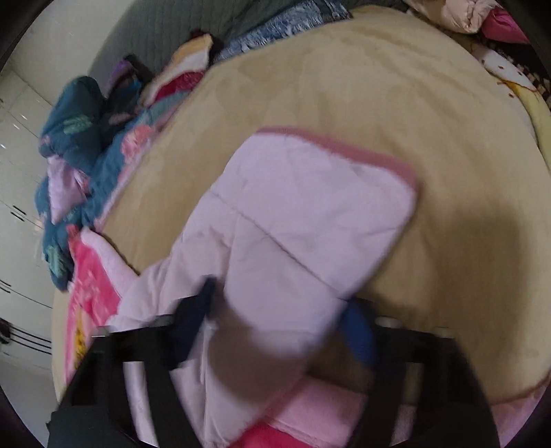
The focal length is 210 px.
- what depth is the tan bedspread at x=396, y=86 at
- 12.8 centimetres
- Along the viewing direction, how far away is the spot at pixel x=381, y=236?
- 9.0 centimetres
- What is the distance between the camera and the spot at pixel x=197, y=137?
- 25.8 centimetres
